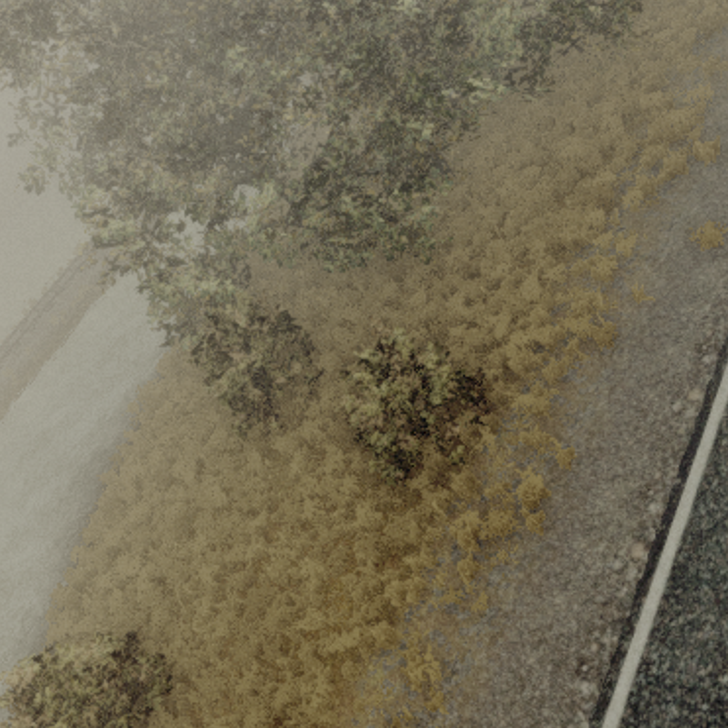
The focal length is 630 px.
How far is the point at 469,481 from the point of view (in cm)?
1198

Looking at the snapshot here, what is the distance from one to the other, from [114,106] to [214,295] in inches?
185

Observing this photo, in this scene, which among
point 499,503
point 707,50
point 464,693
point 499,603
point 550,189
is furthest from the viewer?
point 707,50

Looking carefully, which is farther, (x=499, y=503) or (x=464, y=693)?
(x=499, y=503)

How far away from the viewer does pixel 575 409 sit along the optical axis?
1221cm

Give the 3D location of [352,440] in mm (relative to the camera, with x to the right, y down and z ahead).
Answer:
(-338, 1782, 14237)

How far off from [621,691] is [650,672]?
45cm

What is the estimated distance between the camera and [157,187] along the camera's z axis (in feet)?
50.4

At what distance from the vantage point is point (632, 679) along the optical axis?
8.58 metres

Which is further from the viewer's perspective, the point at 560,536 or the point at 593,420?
the point at 593,420

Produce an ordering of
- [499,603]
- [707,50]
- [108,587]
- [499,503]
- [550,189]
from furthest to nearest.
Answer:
[707,50], [550,189], [108,587], [499,503], [499,603]

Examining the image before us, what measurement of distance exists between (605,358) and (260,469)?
7951mm

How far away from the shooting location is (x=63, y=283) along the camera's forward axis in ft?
105

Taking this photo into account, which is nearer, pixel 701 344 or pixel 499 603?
pixel 499 603

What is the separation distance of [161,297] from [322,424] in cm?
494

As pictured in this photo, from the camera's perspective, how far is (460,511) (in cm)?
1185

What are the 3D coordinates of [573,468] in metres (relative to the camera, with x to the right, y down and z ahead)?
(3.51, 1.85, 11.38)

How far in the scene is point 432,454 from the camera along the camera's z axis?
42.2ft

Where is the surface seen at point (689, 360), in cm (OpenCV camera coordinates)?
(544, 2, 1184)

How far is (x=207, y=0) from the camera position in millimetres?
15503

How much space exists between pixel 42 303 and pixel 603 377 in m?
30.0

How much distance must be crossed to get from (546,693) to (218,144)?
14.6 metres

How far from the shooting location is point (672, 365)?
11.9m
